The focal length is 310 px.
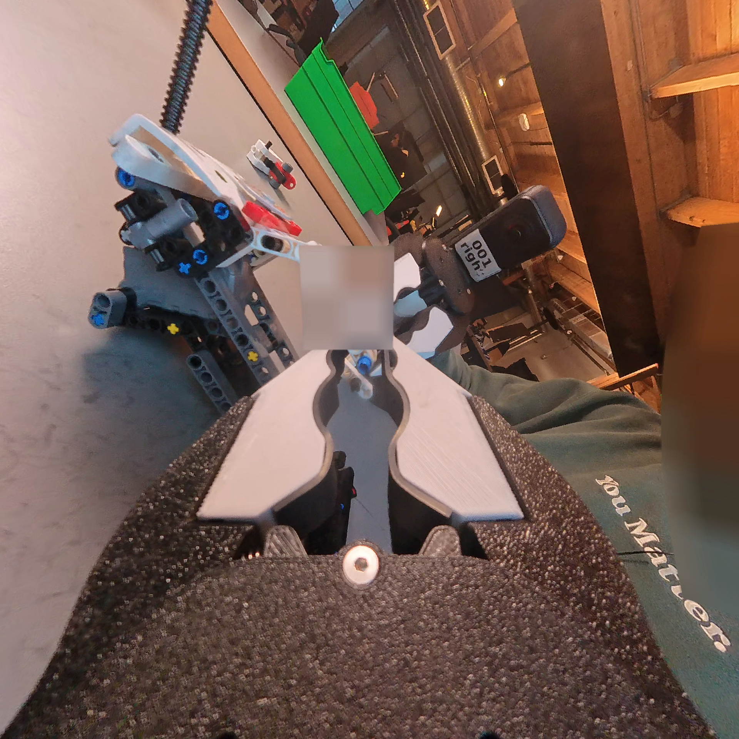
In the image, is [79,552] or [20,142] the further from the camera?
[20,142]

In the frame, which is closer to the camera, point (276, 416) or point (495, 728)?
point (495, 728)

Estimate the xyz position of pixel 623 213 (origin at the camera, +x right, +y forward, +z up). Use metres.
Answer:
(2.902, 3.540, 1.786)

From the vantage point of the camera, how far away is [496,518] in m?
0.064

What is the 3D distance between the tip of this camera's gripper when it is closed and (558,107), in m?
4.527

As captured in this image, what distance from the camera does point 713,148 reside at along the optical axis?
9.536 feet

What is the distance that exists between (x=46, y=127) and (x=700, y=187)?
199.50 inches

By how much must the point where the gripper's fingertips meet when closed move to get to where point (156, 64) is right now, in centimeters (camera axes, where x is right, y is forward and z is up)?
(-19.4, 12.9, 26.3)

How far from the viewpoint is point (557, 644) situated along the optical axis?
0.044m

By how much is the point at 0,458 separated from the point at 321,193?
0.608m

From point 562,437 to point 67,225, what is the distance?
43.8cm

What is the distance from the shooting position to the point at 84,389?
117mm

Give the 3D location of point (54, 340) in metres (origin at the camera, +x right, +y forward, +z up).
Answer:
(-0.117, 0.116, 0.011)

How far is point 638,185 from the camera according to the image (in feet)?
10.953

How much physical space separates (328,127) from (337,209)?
0.178 m

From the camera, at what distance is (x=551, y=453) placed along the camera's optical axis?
34.4 cm

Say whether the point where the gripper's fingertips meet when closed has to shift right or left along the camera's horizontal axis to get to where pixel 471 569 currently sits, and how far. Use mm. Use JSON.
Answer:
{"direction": "right", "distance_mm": 17}

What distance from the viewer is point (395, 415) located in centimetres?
11.1

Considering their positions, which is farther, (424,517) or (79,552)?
(79,552)

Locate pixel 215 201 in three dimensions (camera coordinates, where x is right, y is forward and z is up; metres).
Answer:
(-0.055, 0.112, 0.060)

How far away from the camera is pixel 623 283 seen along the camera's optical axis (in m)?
4.017

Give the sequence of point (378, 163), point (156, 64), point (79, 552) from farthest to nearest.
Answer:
point (378, 163) → point (156, 64) → point (79, 552)

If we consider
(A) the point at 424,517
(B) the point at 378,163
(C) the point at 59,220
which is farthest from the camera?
(B) the point at 378,163

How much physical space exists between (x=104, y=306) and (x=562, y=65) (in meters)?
4.549

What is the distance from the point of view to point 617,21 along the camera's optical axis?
8.698 ft

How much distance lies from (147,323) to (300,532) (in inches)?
4.64

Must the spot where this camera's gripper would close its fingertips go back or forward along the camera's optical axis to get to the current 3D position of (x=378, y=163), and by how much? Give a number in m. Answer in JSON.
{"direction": "forward", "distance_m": 0.498}
